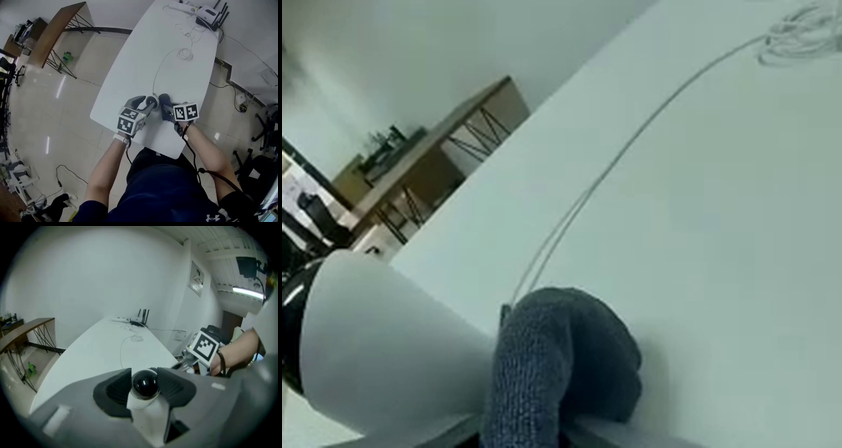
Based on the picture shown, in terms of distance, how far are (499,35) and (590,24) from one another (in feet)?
1.457

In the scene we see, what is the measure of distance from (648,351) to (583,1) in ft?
3.591

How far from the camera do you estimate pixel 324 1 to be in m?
1.654

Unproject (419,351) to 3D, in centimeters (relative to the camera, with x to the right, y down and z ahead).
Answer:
(-5.2, 4.7, 10.7)

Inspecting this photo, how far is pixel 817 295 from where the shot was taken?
4.07 inches

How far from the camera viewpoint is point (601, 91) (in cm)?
39.9

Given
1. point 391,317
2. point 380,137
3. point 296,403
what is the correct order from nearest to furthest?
point 391,317 < point 296,403 < point 380,137

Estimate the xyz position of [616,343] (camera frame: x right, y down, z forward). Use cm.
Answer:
(2.2, 4.6, 12.1)

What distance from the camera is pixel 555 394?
0.307 ft

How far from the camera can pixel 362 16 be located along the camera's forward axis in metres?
1.594

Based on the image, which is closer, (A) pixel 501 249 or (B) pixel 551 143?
(A) pixel 501 249

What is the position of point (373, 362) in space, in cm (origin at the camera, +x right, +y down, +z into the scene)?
(-6.5, 4.7, 9.5)

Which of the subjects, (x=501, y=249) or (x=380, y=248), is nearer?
(x=501, y=249)

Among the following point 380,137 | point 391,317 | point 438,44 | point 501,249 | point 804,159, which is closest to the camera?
point 391,317

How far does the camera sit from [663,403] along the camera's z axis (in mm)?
107

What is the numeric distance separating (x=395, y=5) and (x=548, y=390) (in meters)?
1.939

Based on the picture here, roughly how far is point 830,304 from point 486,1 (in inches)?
55.21

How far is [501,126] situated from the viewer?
5.251 feet

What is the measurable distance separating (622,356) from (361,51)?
2650 mm

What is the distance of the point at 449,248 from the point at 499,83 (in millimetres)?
1270

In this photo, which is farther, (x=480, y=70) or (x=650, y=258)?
(x=480, y=70)

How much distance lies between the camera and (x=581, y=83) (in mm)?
488

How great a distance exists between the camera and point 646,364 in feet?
0.405
